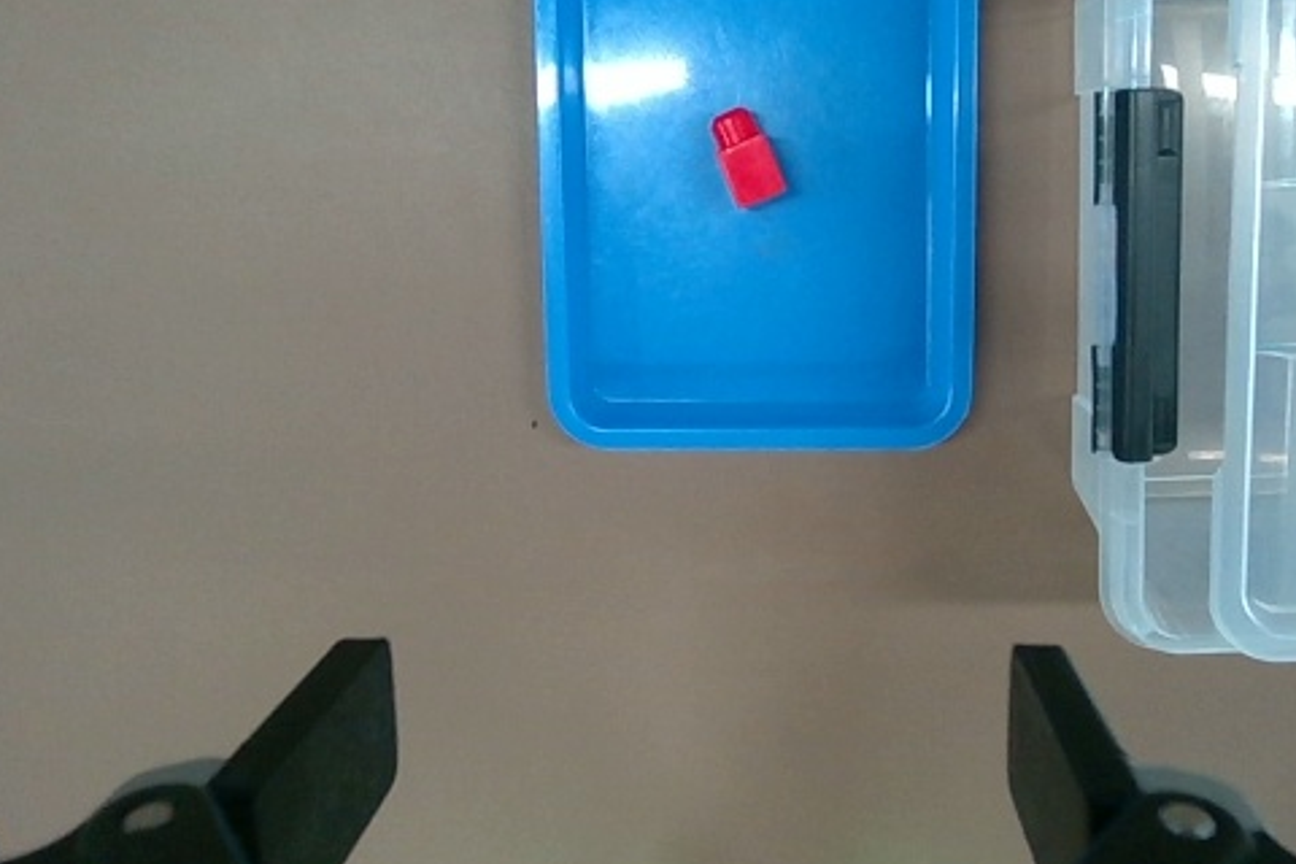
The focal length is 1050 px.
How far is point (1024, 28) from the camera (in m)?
0.644
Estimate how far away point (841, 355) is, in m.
0.674
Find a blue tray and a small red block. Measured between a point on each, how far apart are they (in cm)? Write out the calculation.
Blue tray: pixel (573, 193), depth ≈ 65.2 cm
Small red block: pixel (751, 160), depth ≈ 62.9 cm
Difference across the image ≈ 11.3 cm
Depth difference = 65.2 − 62.9 = 2.3 cm
Distance = √(difference across the image² + depth difference²) = √(11.3² + 2.3²) = 11.5 cm
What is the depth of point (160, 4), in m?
0.653
